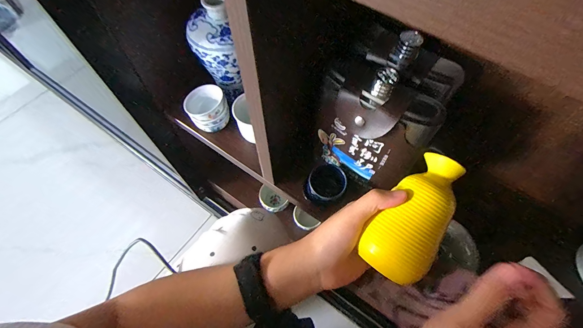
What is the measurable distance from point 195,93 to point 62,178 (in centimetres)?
81.1

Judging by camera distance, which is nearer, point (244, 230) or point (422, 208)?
point (422, 208)

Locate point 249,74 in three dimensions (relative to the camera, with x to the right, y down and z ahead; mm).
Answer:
(-38, -81, 264)

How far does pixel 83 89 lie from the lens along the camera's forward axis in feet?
3.680

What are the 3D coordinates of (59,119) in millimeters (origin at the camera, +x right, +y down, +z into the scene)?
(-824, -159, 1064)

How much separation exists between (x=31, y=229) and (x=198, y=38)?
38.14 inches

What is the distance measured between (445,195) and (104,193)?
1141 millimetres

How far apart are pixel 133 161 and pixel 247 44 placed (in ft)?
3.364

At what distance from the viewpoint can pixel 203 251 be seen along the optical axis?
0.354 m

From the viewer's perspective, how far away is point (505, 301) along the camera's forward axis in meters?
0.188

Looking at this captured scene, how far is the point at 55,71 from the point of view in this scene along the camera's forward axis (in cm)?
108.8

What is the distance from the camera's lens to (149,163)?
3.724 feet

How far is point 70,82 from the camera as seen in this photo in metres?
1.087

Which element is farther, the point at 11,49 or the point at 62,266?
the point at 11,49

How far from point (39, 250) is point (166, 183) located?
1.399 ft

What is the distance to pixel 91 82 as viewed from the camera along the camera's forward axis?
3.677 feet

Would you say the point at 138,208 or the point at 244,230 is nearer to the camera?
the point at 244,230

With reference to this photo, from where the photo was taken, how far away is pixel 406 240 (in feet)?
0.796

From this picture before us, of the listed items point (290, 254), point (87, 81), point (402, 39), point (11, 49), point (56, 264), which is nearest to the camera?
point (290, 254)

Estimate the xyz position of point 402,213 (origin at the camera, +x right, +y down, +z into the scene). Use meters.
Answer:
(0.098, 0.043, 0.245)

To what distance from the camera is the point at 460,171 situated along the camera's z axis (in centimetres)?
25.4

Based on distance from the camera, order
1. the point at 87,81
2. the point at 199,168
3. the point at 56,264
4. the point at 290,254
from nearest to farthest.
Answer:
the point at 290,254, the point at 199,168, the point at 56,264, the point at 87,81

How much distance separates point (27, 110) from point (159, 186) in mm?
520
